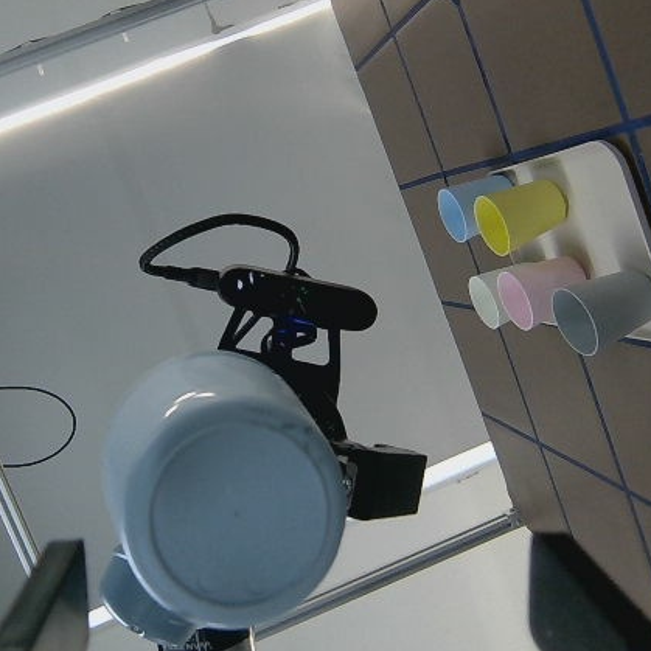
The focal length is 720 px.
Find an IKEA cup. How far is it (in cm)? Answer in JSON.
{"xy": [521, 213], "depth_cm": 82.9}
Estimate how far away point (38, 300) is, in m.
2.47
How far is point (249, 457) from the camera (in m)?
0.24
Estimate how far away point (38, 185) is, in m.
2.43
